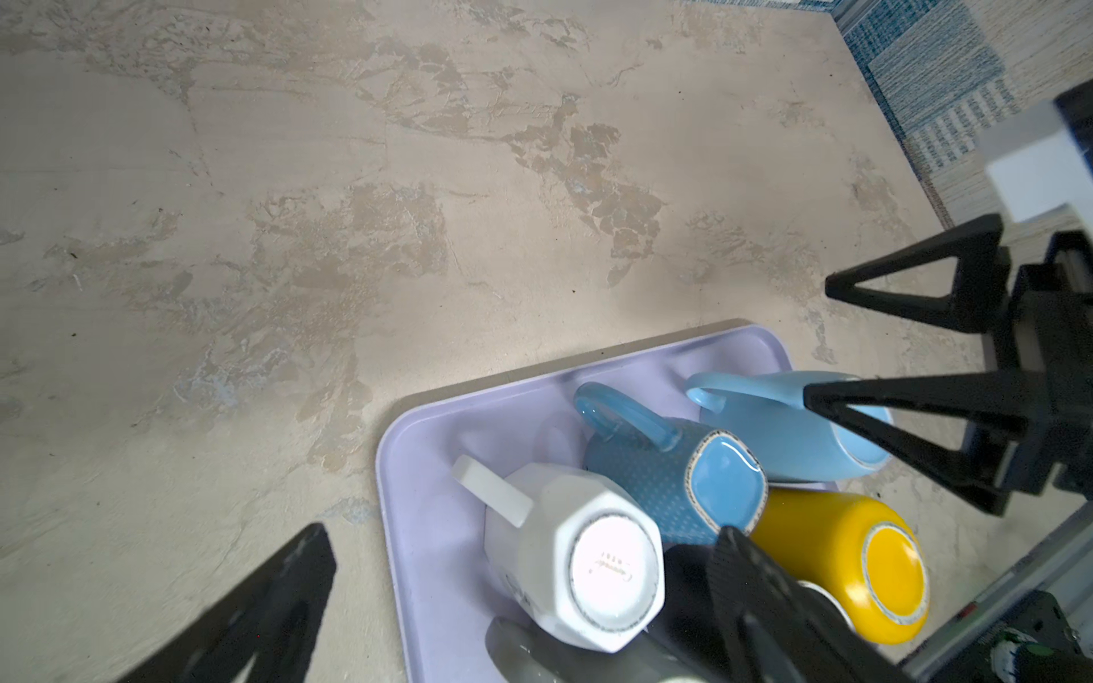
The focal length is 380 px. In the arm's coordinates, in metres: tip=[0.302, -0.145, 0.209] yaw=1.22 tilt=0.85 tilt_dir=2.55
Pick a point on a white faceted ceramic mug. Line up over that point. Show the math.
White faceted ceramic mug: pixel (571, 537)
Going straight down, the gripper lands at: (457, 504)
Offset right in the picture ≈ 0.041 m
Offset up in the picture ≈ -0.007 m
Picture right, in the arm's axes = (cos(yaw), sin(yaw)) = (cos(1.22), sin(1.22)) = (0.344, 0.939)
Picture up, in the arm's axes = (-sin(yaw), cos(yaw)) = (-0.939, 0.344)
Move = offset right × picture right + offset up × picture up = 0.041 × (0.344, 0.939) + (-0.007) × (-0.939, 0.344) = (0.021, 0.036) m
New position = tip + move = (0.302, -0.145) + (0.021, 0.036) = (0.323, -0.109) m
Distance to move = √(0.021² + 0.036²) = 0.042 m
Lined up to begin with (within 0.02 m)? 0.042 ≥ 0.02, so no
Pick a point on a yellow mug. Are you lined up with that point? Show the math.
Yellow mug: pixel (837, 539)
Going straight down, the gripper lands at: (457, 504)
Offset right in the picture ≈ 0.225 m
Offset up in the picture ≈ -0.018 m
Picture right, in the arm's axes = (cos(yaw), sin(yaw)) = (cos(1.22), sin(1.22)) = (0.344, 0.939)
Picture up, in the arm's axes = (-sin(yaw), cos(yaw)) = (-0.939, 0.344)
Move = offset right × picture right + offset up × picture up = 0.225 × (0.344, 0.939) + (-0.018) × (-0.939, 0.344) = (0.094, 0.205) m
New position = tip + move = (0.302, -0.145) + (0.094, 0.205) = (0.396, 0.060) m
Distance to move = √(0.094² + 0.205²) = 0.226 m
Lined up (within 0.02 m)? 0.226 ≥ 0.02, so no
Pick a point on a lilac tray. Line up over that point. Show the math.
Lilac tray: pixel (514, 425)
Going straight down, the gripper lands at: (457, 504)
Offset right in the picture ≈ 0.039 m
Offset up in the picture ≈ 0.051 m
Picture right, in the arm's axes = (cos(yaw), sin(yaw)) = (cos(1.22), sin(1.22)) = (0.344, 0.939)
Picture up, in the arm's axes = (-sin(yaw), cos(yaw)) = (-0.939, 0.344)
Move = offset right × picture right + offset up × picture up = 0.039 × (0.344, 0.939) + 0.051 × (-0.939, 0.344) = (-0.034, 0.054) m
New position = tip + move = (0.302, -0.145) + (-0.034, 0.054) = (0.268, -0.091) m
Distance to move = √((-0.034)² + 0.054²) = 0.064 m
Lined up to begin with (within 0.02 m)? 0.064 ≥ 0.02, so no
